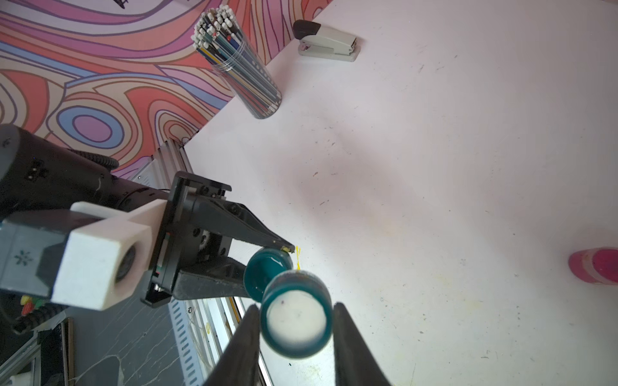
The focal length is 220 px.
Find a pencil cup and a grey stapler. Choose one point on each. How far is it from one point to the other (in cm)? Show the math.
Pencil cup: at (243, 71), depth ≈ 40.6 cm
Grey stapler: at (327, 43), depth ≈ 45.2 cm
Difference in the image plane ≈ 18.1 cm
Depth difference = 45.2 - 40.6 = 4.6 cm
Total distance = √(difference in the image plane² + depth difference²) = √(18.1² + 4.6²) = 18.7 cm
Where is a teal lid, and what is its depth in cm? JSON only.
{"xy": [269, 261], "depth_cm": 14.9}
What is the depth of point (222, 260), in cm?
20.6
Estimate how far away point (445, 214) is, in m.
0.30
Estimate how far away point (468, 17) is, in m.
0.38
